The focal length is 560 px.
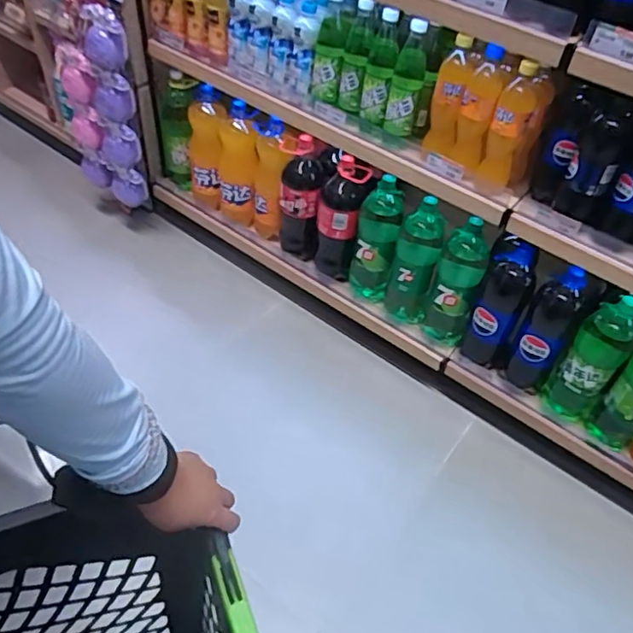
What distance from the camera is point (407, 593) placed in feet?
3.407

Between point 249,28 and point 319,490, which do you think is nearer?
point 319,490

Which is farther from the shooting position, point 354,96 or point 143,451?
point 354,96

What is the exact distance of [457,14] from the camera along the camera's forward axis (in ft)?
3.043

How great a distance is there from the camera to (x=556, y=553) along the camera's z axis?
1.094 m

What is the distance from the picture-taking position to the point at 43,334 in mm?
347

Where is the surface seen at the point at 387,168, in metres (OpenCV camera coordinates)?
(0.154, -0.318, 1.190)

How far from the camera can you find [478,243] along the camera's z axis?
1164mm

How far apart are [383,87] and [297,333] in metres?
0.665

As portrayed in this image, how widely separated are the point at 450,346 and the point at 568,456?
361 millimetres

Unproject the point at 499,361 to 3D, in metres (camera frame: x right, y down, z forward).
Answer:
(0.416, 0.103, 1.238)

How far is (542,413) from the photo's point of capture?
1.210m

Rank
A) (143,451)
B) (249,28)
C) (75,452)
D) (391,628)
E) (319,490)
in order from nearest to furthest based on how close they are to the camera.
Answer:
1. (75,452)
2. (143,451)
3. (391,628)
4. (319,490)
5. (249,28)

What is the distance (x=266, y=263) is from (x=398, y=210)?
452 millimetres

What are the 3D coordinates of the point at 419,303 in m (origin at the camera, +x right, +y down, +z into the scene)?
(0.264, -0.033, 1.395)

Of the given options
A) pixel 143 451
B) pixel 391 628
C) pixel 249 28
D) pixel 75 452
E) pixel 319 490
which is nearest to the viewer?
pixel 75 452

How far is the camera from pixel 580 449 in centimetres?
118.1

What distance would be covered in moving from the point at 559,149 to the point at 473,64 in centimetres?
23.1

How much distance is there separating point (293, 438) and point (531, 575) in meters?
0.565

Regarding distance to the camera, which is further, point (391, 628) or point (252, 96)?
point (252, 96)

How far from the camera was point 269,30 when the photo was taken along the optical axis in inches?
49.67

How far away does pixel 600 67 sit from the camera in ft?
2.655

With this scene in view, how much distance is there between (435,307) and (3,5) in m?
1.676
